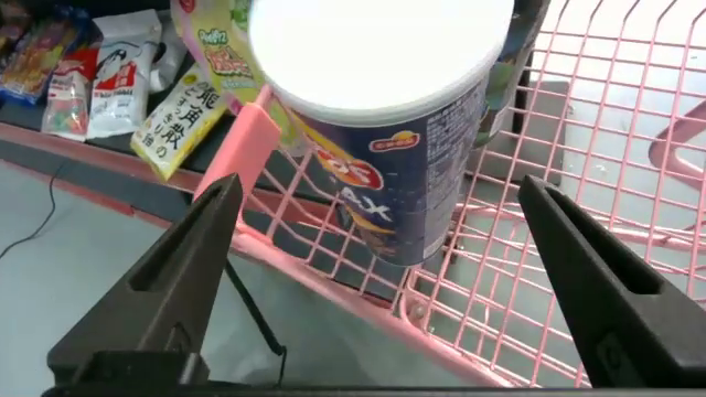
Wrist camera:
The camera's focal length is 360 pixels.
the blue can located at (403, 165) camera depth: 4.3in
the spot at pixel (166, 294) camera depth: 2.9in
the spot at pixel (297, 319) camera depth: 36.1in
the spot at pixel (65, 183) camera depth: 49.7in
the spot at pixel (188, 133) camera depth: 19.9in
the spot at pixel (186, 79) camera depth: 22.0in
